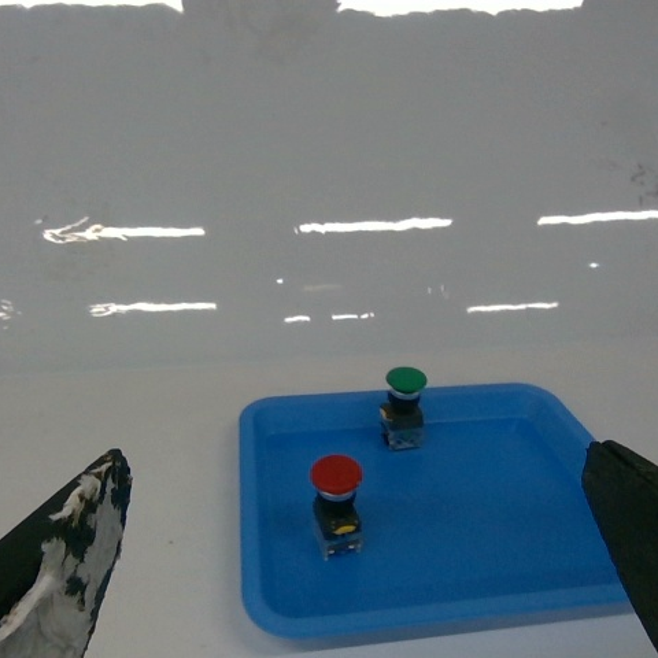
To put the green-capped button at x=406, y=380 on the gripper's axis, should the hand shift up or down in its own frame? down
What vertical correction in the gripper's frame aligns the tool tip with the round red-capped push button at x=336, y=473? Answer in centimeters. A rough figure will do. 22 cm down
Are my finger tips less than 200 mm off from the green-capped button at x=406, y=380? no
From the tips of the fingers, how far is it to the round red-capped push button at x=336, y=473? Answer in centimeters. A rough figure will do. 31 cm
